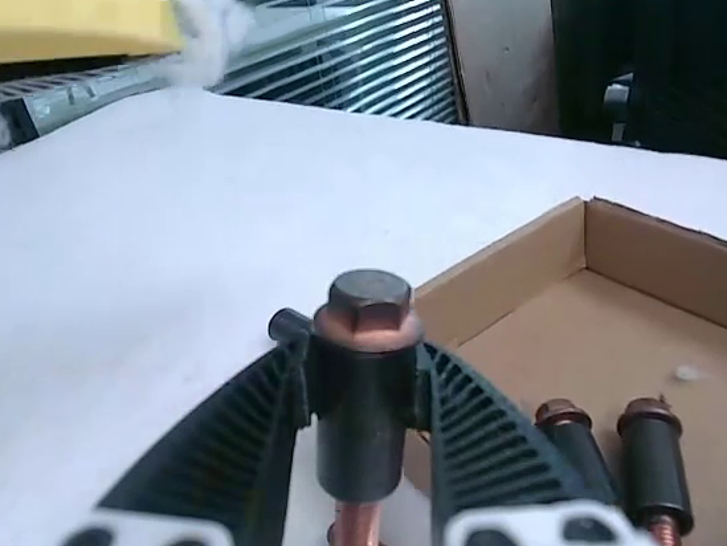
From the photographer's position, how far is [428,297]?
0.904 ft

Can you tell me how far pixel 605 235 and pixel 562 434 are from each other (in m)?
0.13

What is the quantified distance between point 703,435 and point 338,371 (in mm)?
190

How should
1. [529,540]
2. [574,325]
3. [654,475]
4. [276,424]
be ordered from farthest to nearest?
[574,325] → [654,475] → [276,424] → [529,540]

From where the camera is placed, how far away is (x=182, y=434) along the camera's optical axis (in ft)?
0.33

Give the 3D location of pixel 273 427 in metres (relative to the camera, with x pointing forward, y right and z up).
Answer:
(0.102, -0.015, -0.026)

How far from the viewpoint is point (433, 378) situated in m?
0.11

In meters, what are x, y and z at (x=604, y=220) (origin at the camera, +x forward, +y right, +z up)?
(0.311, 0.128, 0.028)

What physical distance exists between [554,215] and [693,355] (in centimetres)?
9.4

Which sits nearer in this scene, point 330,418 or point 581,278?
point 330,418

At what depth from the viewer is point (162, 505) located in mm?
84

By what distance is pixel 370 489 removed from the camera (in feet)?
0.43

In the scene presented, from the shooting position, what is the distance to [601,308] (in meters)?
0.31

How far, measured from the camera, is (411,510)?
0.739ft

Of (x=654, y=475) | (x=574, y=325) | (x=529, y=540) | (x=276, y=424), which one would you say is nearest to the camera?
(x=529, y=540)

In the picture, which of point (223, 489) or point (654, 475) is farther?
point (654, 475)

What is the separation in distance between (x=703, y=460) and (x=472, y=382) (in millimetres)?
169

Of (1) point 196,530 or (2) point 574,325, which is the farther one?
(2) point 574,325

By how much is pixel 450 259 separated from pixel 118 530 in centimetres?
31.3

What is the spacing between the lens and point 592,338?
296mm

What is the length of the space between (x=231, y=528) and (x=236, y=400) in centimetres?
3.0

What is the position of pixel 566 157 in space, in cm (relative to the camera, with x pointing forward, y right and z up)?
(47.0, 16.2, 9.3)

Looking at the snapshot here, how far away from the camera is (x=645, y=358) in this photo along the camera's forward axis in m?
0.28
